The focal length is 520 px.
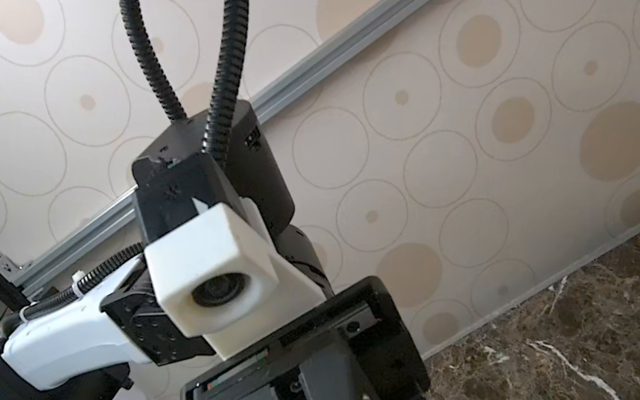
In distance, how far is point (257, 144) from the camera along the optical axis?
273mm

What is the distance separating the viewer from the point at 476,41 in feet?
2.268

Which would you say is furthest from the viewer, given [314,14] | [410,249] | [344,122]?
[410,249]

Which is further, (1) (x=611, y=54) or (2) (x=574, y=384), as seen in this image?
(1) (x=611, y=54)

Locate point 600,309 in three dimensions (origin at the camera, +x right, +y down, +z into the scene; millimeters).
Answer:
(356, 134, 658)

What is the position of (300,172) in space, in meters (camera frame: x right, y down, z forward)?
(-0.028, -0.030, 0.722)

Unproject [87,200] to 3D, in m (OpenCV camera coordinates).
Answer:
(-0.317, 0.004, 0.701)

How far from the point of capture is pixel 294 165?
0.717m

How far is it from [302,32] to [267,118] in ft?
0.346

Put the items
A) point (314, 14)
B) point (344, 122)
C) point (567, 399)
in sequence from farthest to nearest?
point (344, 122)
point (314, 14)
point (567, 399)

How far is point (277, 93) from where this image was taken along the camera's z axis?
66.0cm

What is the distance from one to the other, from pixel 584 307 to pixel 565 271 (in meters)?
0.141

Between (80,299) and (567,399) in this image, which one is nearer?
(80,299)

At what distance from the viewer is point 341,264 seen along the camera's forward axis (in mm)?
771

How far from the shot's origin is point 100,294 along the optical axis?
377 millimetres

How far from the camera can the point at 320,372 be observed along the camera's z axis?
0.635 feet

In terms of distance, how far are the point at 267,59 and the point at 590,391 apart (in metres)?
0.530

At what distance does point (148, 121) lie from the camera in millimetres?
679

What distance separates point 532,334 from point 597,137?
275mm

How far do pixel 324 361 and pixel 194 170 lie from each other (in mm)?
85

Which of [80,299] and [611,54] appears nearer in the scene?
[80,299]

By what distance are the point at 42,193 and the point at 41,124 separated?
8.7cm

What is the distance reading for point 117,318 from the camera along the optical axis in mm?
341
